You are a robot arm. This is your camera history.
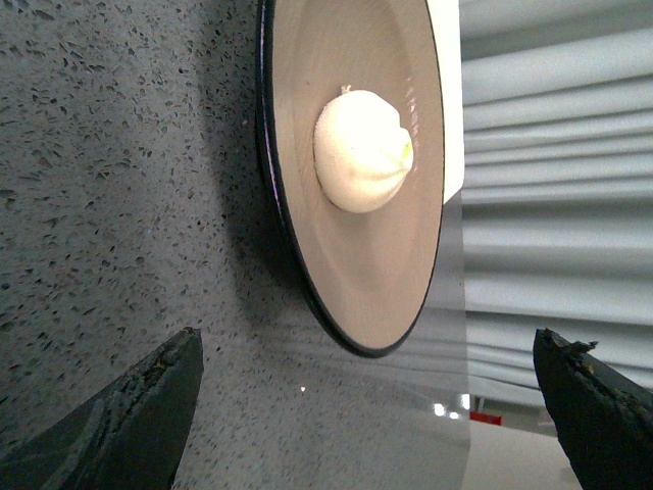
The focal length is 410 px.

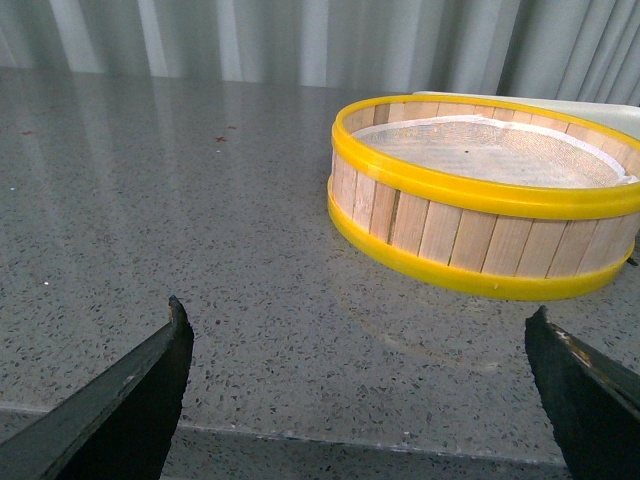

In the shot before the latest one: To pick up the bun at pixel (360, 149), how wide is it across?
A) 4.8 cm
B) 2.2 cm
A)
